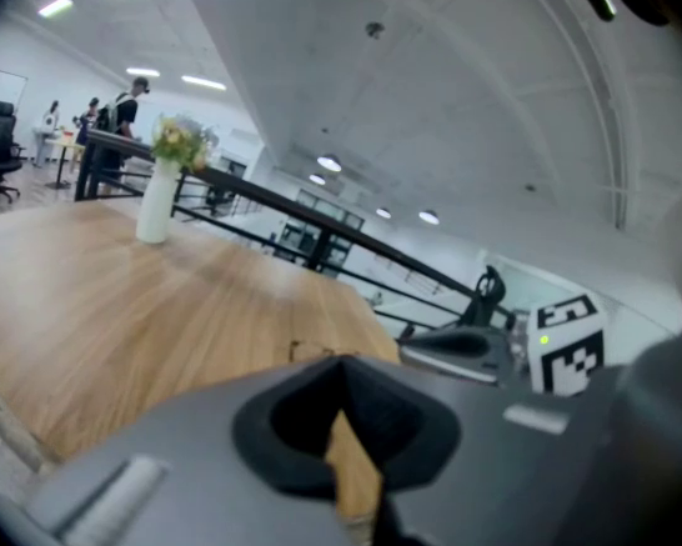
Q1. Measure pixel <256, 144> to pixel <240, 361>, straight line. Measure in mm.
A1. About 5358 mm.

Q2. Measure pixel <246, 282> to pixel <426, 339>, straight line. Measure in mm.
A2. About 460 mm.

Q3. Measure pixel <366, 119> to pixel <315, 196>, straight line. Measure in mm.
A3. About 3894 mm.

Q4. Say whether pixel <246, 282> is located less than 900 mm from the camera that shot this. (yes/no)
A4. yes

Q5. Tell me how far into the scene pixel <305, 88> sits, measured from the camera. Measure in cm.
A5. I'd say 254.9 cm.

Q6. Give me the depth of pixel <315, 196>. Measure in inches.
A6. Roughly 262.1 in.

